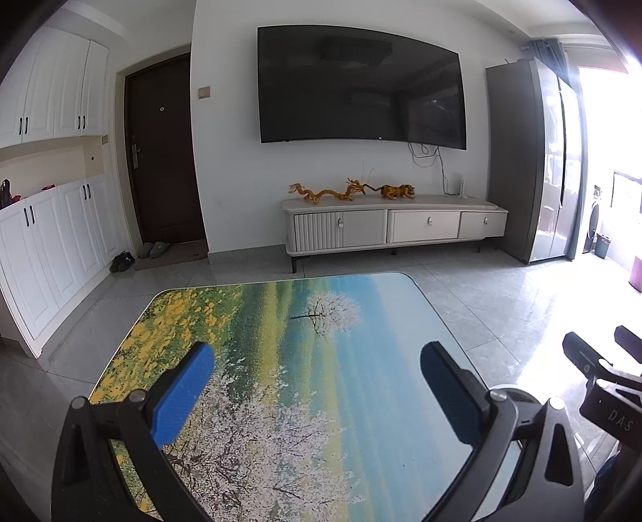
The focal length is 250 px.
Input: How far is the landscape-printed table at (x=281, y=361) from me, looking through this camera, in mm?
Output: Roughly 322 millimeters from the viewpoint.
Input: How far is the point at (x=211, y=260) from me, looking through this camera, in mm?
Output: Roughly 1734 millimeters from the viewpoint.
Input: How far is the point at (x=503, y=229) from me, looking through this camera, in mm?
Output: Roughly 1662 millimeters from the viewpoint.
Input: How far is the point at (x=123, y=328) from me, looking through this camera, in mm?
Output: Roughly 1058 millimeters from the viewpoint.
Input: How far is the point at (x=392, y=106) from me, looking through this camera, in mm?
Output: Roughly 1374 millimeters from the viewpoint.
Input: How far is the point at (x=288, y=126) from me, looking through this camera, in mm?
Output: Roughly 1352 millimeters from the viewpoint.
